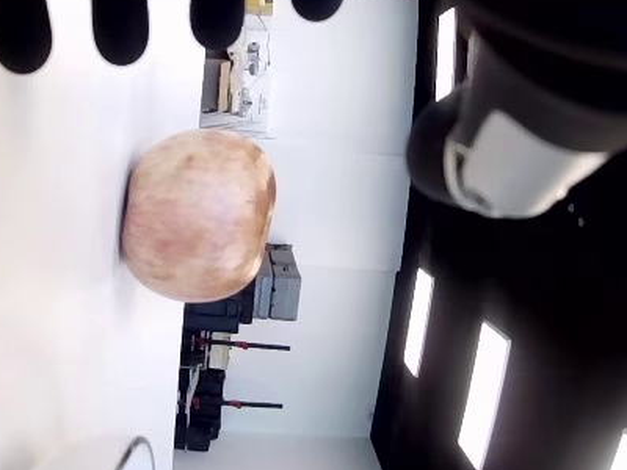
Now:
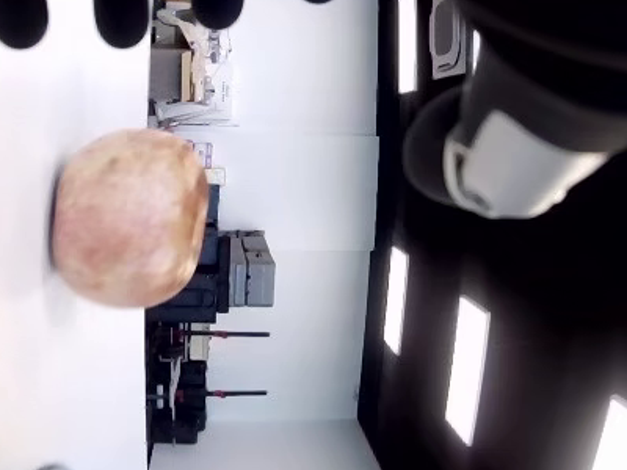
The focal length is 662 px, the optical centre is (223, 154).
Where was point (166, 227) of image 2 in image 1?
[240, 224]
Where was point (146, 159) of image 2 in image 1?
[222, 157]
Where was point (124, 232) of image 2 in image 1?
[198, 227]
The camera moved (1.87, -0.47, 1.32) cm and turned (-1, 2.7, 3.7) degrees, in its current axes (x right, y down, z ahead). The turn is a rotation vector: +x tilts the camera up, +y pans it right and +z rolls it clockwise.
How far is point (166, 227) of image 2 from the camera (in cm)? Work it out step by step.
Match in image 1: (240, 224)
Lens distortion: small
With the camera's turn undone = (240, 224) rotated by (1, -2.7, -3.7) degrees = (213, 212)
Parallax in x = 213 - 166 = 47 px
Pixels from centre = 213 - 223 = -10 px
Depth = (focal length * move right - pixels from centre * move ahead) / parallax = (662 * 1.87 - (-10) * 1.32) / 47 = (1237.94 - (-13.2)) / 47 = 1251.14 / 47 = 26.6 cm
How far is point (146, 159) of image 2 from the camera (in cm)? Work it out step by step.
Match in image 1: (222, 157)
Lens distortion: small
With the camera's turn undone = (222, 157) rotated by (1, -2.7, -3.7) degrees = (191, 147)
Parallax in x = 191 - 146 = 45 px
Pixels from centre = 191 - 223 = -32 px
Depth = (focal length * move right - pixels from centre * move ahead) / parallax = (662 * 1.87 - (-32) * 1.32) / 45 = (1237.94 - (-42.24)) / 45 = 1280.18 / 45 = 28.4 cm
